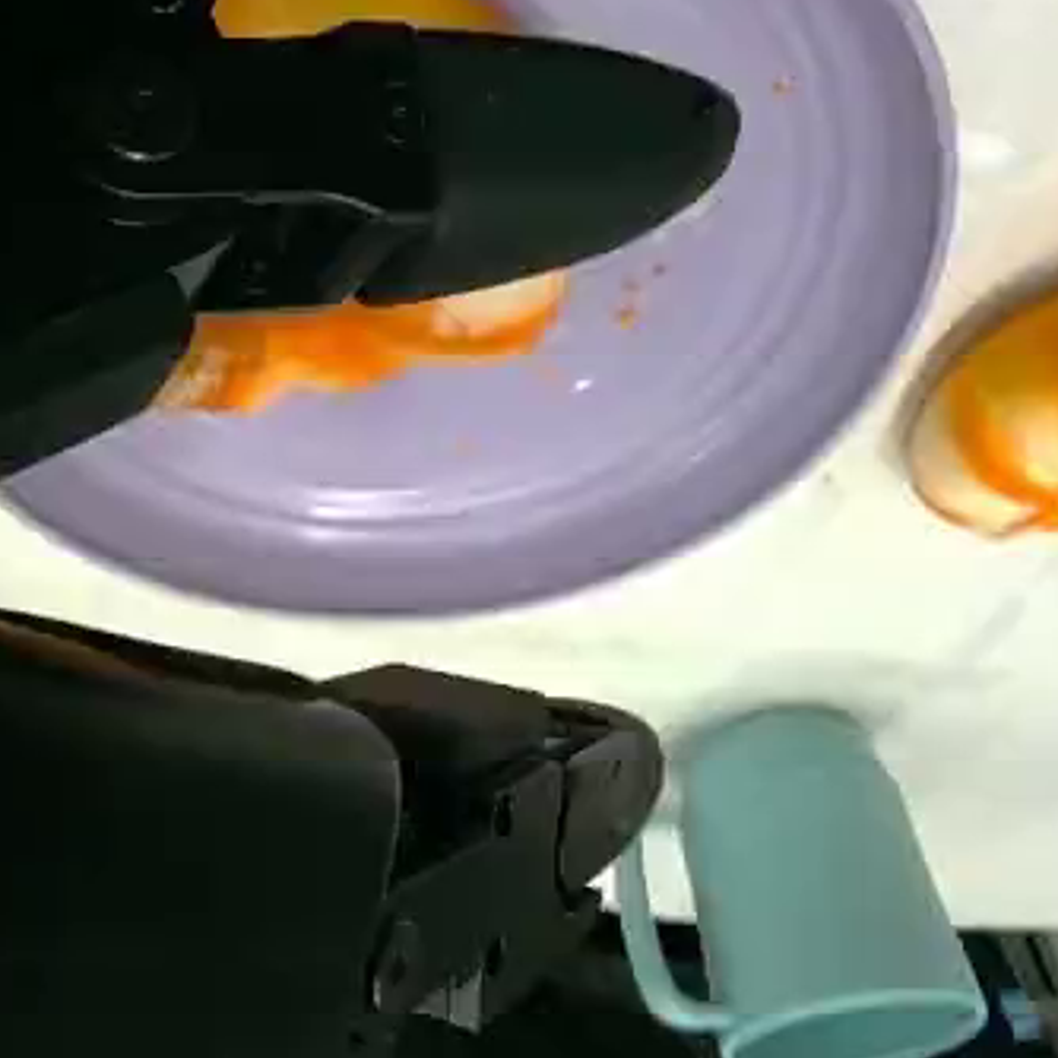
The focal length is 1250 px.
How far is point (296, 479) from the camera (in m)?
0.290
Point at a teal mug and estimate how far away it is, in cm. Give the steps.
Position in the image: (837, 964)
Edges: (634, 969), (918, 853)
Span in pixels = sqrt((918 - 634)**2 + (969 - 853)**2) = 307 px
Physical span ~ 9.3 cm
Depth = focal length * physical span / span in pixels = 1250 * 9.3 / 307 = 37.9 cm
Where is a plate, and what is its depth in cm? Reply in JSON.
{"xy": [717, 346], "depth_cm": 26.7}
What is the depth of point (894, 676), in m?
0.389
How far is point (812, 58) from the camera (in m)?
0.213
